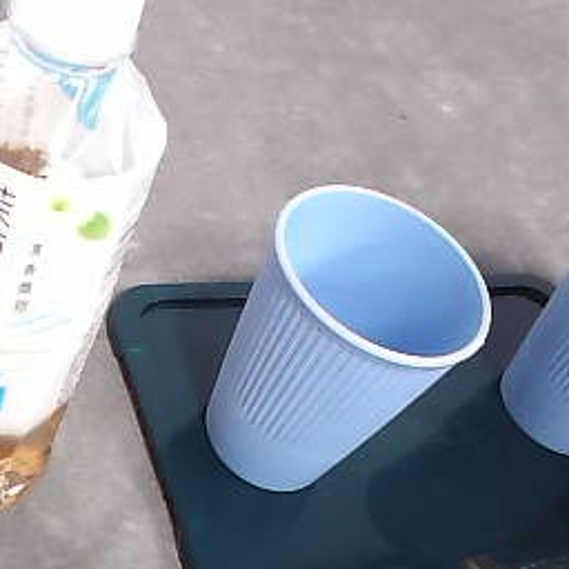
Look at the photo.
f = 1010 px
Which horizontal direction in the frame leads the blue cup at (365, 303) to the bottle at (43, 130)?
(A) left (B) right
(A) left
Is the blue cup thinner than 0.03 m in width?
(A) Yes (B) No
(B) No
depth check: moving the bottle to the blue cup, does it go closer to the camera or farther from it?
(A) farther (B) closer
(A) farther
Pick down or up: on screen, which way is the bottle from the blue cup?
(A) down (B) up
(B) up
